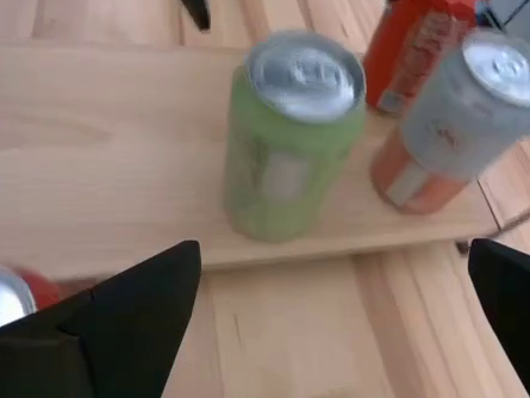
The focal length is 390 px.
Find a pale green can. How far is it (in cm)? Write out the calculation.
Location: (287, 149)
Edge pixels: (228, 130), (353, 142)
Size in the image = √((353 − 228)² + (142 − 130)²) = 126 px
Actual size ≈ 6.5 cm
Depth = focal length × actual size ÷ size in the image = 390 × 6.5 ÷ 126 = 20.1 cm
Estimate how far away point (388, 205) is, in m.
0.300
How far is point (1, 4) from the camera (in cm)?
37.1
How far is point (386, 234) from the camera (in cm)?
28.7
